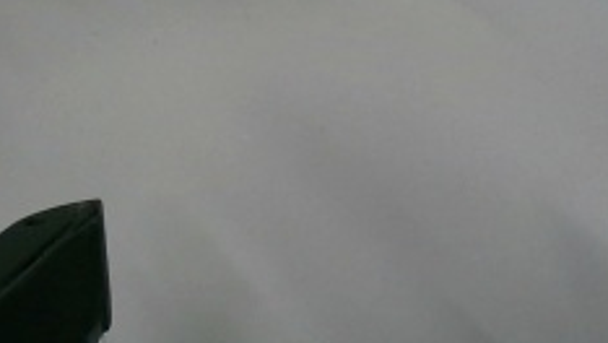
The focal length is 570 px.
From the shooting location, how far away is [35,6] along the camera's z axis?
211mm

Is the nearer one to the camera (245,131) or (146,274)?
(146,274)

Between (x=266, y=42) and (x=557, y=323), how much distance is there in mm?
121

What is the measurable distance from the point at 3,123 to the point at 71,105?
21 mm

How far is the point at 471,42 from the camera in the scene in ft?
0.592

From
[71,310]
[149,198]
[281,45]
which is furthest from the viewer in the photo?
[281,45]

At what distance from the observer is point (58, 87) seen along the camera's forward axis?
7.23 inches

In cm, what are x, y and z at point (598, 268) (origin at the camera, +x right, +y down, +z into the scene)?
(7.0, 2.3, 13.1)

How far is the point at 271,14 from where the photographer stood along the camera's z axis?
196 millimetres

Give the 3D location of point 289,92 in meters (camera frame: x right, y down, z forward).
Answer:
(-0.004, -0.024, 0.174)

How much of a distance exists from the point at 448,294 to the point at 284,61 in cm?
9.2

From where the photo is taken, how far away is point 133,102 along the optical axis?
0.177 meters

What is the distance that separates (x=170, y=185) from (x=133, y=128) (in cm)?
2.6

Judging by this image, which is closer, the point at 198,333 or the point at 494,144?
the point at 198,333

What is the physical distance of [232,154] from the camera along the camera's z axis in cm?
16.1

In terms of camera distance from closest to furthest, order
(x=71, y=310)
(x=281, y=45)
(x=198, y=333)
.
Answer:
(x=71, y=310), (x=198, y=333), (x=281, y=45)

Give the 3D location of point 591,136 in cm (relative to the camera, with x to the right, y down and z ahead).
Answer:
(8.0, -1.0, 15.4)

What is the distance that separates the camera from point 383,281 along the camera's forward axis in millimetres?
134

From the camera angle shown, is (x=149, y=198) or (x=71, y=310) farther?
(x=149, y=198)

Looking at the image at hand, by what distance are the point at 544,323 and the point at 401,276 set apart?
0.109 ft

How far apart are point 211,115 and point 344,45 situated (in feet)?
0.162

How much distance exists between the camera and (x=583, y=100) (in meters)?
0.162

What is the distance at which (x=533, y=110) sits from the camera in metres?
0.162
